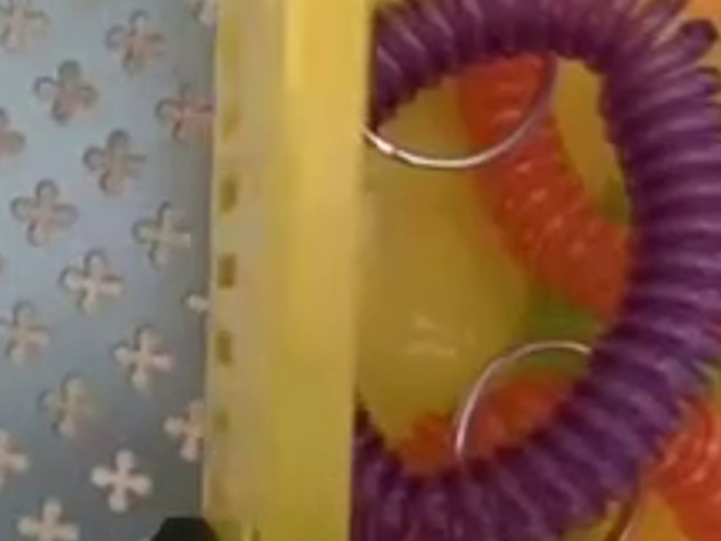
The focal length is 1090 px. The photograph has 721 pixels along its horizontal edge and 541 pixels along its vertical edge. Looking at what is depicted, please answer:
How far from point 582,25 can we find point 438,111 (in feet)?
0.07

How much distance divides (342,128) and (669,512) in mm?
97

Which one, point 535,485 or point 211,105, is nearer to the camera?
point 535,485

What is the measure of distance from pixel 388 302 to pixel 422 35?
3.4cm

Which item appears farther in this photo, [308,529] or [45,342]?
[45,342]

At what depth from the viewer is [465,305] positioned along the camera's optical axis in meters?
0.14

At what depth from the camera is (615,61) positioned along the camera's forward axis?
0.13 m

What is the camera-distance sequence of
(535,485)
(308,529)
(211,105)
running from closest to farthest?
1. (308,529)
2. (535,485)
3. (211,105)

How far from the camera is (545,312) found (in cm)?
14.8

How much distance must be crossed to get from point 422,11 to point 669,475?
0.06 m

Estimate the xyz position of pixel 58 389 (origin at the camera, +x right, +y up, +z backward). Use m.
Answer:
(-0.038, -0.015, -0.133)

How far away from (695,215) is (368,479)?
44 mm

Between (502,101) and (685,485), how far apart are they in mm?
51

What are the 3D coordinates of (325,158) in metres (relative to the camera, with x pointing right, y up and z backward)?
(-0.002, 0.006, -0.062)

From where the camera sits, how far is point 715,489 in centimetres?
13.8

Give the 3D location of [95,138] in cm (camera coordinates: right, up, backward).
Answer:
(-3.4, 1.7, -13.6)

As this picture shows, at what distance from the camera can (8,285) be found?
13.2 centimetres

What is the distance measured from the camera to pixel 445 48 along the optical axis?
12.5 centimetres

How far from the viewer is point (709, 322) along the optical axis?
0.400ft

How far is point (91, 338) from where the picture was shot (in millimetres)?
134

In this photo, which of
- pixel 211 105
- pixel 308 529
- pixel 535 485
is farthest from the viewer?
pixel 211 105

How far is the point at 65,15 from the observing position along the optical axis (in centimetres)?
13.7
